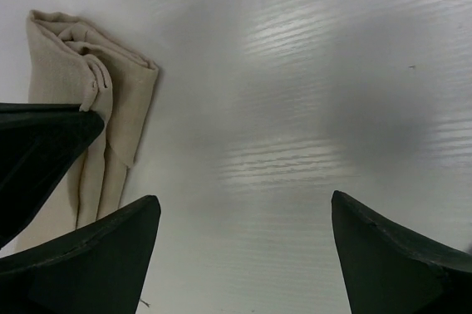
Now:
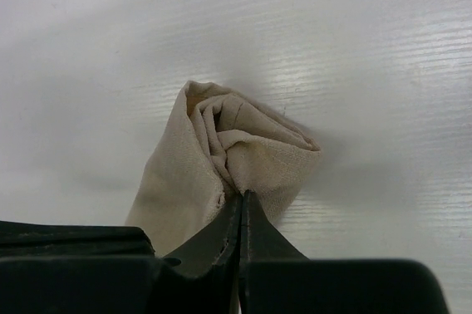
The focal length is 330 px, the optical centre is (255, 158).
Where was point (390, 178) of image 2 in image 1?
[224, 89]
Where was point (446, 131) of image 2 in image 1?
[257, 40]
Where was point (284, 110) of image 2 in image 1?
[137, 36]
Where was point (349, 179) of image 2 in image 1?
[195, 94]
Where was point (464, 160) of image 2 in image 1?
[275, 67]
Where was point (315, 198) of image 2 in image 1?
[174, 113]
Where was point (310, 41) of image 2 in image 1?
out of view
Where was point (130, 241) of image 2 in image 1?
moved
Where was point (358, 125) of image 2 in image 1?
[192, 42]
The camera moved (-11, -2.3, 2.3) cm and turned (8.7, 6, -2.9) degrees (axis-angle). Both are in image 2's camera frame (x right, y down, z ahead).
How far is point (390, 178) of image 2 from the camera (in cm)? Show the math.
In image 1: (224, 89)
Lens distortion: small
With the camera's turn undone = (224, 89) rotated by (-8.7, -6, 2.9) degrees = (192, 137)
Parallax in x = 192 - 390 = -198 px
Pixels from centre = 192 - 255 = -63 px
Depth = (focal length * move right - pixels from centre * move ahead) / parallax = (330 * (-11) - (-63) * 2.3) / (-198) = (-3630 - (-144.9)) / (-198) = -3485.1 / (-198) = 17.6 cm
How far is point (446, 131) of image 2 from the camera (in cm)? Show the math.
In image 1: (257, 40)
Lens distortion: small
With the camera's turn undone = (257, 40) rotated by (-8.7, -6, 2.9) degrees = (227, 93)
Parallax in x = 227 - 446 = -219 px
Pixels from centre = 227 - 255 = -28 px
Depth = (focal length * move right - pixels from centre * move ahead) / parallax = (330 * (-11) - (-28) * 2.3) / (-219) = (-3630 - (-64.4)) / (-219) = -3565.6 / (-219) = 16.3 cm
